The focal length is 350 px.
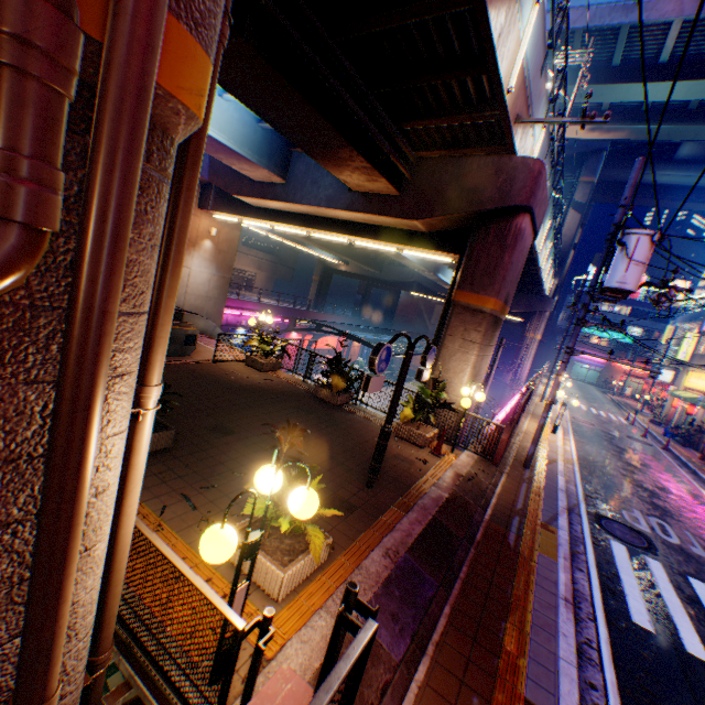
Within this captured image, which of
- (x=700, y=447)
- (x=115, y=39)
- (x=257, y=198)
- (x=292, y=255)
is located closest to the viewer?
(x=115, y=39)

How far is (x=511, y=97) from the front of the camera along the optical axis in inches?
340

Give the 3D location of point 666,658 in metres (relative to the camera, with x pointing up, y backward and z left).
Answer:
(-4.91, -5.66, -5.05)

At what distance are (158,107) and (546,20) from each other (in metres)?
33.9

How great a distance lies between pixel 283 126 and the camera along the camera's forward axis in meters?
9.40

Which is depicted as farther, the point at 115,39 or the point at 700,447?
the point at 700,447

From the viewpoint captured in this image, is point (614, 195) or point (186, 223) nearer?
point (186, 223)

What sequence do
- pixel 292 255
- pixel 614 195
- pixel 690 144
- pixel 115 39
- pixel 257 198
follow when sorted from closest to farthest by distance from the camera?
1. pixel 115 39
2. pixel 257 198
3. pixel 690 144
4. pixel 614 195
5. pixel 292 255

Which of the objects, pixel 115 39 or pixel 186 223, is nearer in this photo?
pixel 115 39

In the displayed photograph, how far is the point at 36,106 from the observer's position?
1235mm

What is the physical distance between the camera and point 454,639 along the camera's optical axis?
4703mm

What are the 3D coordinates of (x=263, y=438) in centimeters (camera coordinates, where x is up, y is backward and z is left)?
(-207, -845, 213)

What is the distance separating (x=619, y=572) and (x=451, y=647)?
5567 millimetres

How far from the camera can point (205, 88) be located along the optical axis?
6.70 ft

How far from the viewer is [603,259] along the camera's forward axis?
10.7 m

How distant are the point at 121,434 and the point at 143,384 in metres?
0.52

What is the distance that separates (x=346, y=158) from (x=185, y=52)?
9589 millimetres

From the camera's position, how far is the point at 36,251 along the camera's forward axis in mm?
1368

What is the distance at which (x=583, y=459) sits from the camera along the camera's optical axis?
605 inches

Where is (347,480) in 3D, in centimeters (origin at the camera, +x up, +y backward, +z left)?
(-277, -760, 11)

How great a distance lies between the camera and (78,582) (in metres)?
2.30

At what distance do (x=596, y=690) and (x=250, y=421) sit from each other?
7943mm

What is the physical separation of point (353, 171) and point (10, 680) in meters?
12.3
